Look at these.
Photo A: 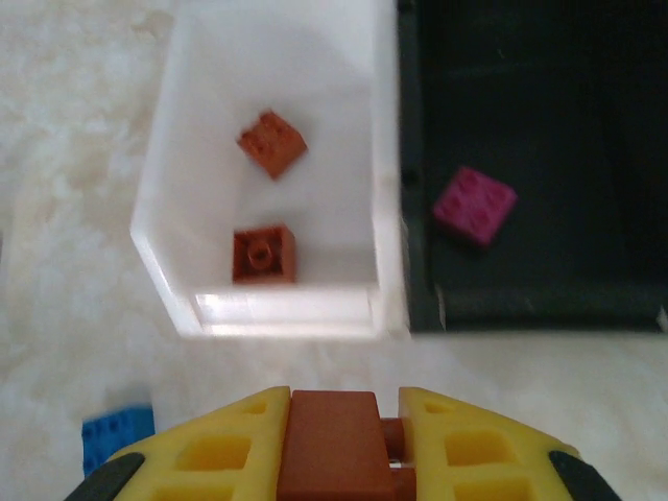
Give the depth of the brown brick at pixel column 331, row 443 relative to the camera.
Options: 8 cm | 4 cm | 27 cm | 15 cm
8 cm
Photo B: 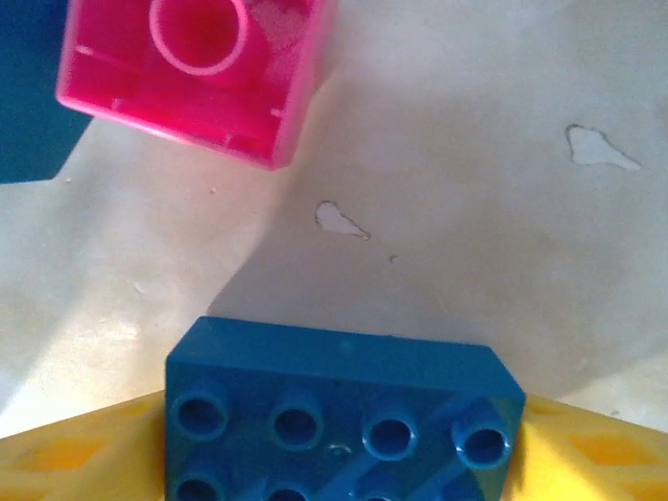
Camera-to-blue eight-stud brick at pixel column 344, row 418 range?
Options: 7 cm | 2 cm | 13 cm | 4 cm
7 cm
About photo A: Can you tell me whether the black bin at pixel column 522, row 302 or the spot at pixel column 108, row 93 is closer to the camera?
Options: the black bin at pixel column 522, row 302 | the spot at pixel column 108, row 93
the black bin at pixel column 522, row 302
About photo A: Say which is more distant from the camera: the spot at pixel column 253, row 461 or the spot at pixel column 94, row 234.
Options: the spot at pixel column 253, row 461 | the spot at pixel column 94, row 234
the spot at pixel column 94, row 234
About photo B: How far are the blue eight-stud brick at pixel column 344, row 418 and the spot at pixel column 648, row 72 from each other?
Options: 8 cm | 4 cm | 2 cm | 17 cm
8 cm
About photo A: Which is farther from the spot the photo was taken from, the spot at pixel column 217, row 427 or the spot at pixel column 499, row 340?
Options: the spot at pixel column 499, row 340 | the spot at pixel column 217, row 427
the spot at pixel column 499, row 340
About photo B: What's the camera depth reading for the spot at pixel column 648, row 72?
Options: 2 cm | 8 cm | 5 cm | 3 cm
8 cm
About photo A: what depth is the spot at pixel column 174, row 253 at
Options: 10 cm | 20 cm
20 cm
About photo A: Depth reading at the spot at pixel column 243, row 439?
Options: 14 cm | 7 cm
7 cm
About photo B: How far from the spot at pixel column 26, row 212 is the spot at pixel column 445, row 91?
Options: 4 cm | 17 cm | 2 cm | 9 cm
9 cm
